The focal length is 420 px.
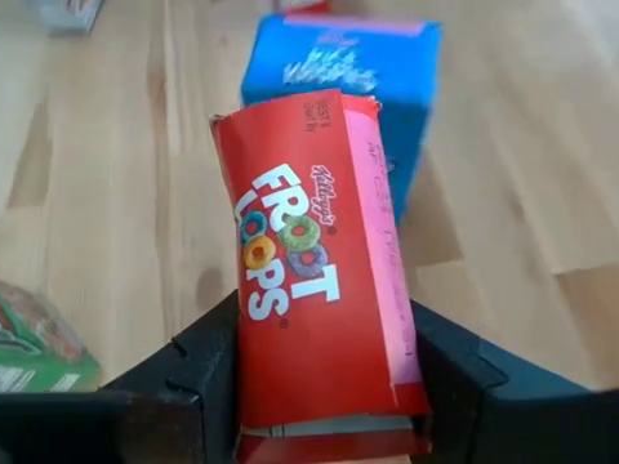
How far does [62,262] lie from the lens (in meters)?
0.271

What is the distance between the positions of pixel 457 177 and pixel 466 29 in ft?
0.432

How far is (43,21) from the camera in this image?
13.68 inches

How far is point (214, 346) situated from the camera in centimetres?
7.2

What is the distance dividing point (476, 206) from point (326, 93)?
0.670 feet

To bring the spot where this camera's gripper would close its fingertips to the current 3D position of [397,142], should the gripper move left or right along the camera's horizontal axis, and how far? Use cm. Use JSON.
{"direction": "right", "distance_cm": 3.3}

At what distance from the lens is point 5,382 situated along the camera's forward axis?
177mm

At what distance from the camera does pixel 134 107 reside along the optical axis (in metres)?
0.320

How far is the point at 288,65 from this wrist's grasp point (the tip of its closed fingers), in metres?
0.096

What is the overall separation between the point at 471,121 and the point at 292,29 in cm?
17.2

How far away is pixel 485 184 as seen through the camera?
0.272 m

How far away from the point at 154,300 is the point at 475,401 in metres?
0.230

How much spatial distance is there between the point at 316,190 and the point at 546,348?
20.8 cm

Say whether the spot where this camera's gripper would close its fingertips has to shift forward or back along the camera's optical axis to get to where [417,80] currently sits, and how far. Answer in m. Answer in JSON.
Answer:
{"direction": "forward", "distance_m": 0.043}

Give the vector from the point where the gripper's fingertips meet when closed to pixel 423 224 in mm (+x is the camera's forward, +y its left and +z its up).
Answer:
(154, -67, 23)

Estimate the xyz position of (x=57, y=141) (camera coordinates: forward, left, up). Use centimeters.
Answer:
(31.4, 19.9, 7.2)

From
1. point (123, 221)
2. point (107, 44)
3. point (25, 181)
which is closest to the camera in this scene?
point (123, 221)

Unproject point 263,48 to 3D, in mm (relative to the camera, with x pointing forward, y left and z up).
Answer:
(162, 18, 72)

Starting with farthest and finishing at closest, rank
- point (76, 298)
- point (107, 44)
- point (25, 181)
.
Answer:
point (107, 44) > point (25, 181) > point (76, 298)

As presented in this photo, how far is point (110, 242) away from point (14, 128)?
5.85 inches

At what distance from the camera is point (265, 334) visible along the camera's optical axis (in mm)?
72

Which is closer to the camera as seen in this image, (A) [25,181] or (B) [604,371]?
(B) [604,371]

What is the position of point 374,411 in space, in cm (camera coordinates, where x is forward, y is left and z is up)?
(6.7, -1.0, -2.8)

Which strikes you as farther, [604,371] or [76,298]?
[76,298]

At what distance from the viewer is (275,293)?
73 mm

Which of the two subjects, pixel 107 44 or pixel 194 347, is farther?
pixel 107 44

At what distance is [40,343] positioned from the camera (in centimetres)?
20.8
